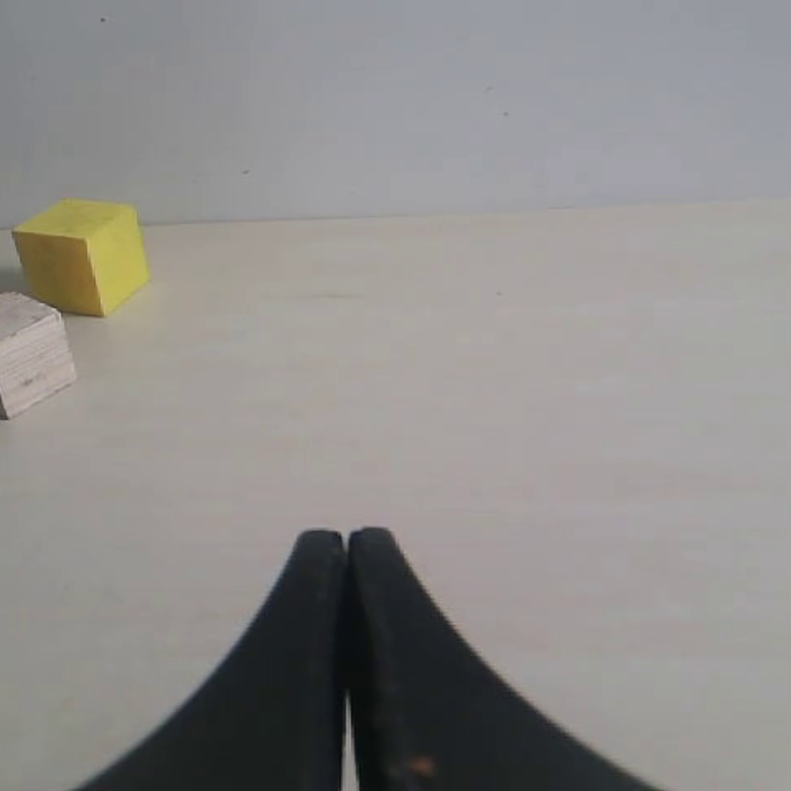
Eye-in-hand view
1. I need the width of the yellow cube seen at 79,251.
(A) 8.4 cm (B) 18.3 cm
A
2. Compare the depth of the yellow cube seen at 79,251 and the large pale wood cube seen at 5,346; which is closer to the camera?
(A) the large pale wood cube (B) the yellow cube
A
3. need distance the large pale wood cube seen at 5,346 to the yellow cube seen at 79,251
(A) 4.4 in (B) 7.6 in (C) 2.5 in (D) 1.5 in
A
